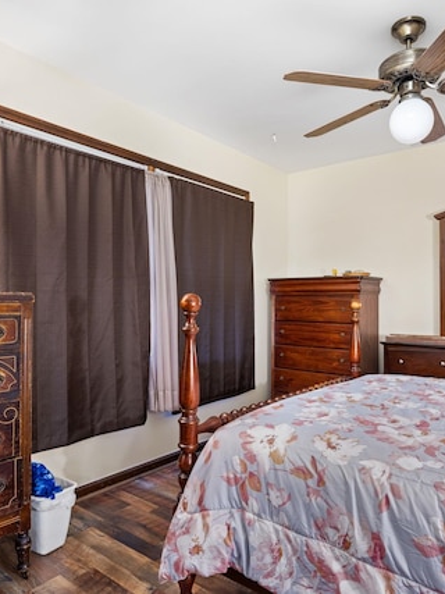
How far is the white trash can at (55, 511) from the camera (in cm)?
200.0
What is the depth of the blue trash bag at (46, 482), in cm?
209.4
